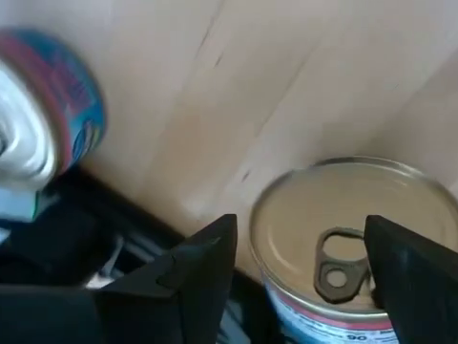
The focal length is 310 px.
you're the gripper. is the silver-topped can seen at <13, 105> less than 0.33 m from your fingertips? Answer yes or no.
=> yes
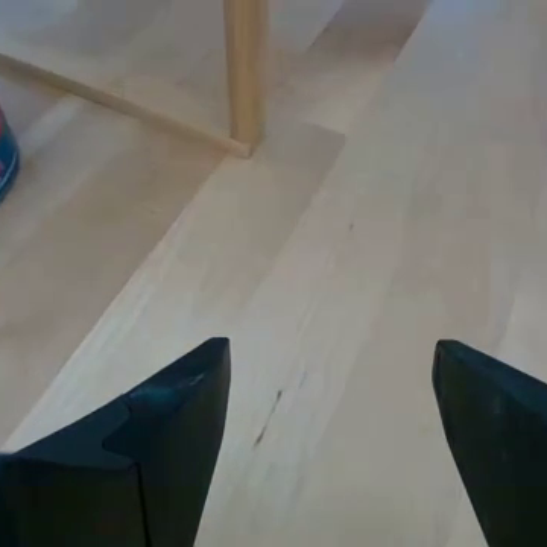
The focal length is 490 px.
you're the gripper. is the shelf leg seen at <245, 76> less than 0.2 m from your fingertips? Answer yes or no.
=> yes
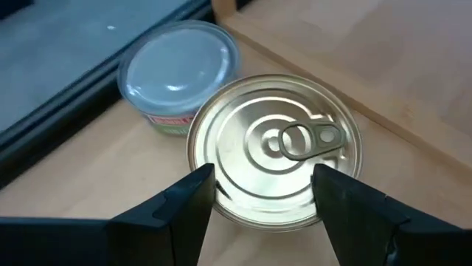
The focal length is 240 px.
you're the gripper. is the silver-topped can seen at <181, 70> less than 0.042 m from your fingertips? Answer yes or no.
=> no
